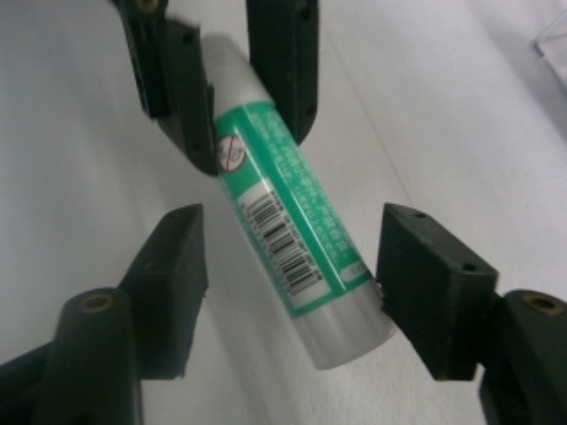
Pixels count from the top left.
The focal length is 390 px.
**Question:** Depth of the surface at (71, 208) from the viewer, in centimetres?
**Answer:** About 14.4 centimetres.

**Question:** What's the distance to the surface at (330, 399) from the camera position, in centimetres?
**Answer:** Somewhere near 14.3 centimetres.

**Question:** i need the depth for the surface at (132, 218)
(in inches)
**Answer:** It's about 5.8 inches away.

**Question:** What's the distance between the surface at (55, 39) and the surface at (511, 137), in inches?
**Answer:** That's roughly 9.0 inches.

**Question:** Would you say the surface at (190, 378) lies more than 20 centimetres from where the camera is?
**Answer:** no

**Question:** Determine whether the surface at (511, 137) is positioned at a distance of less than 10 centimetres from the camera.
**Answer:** no

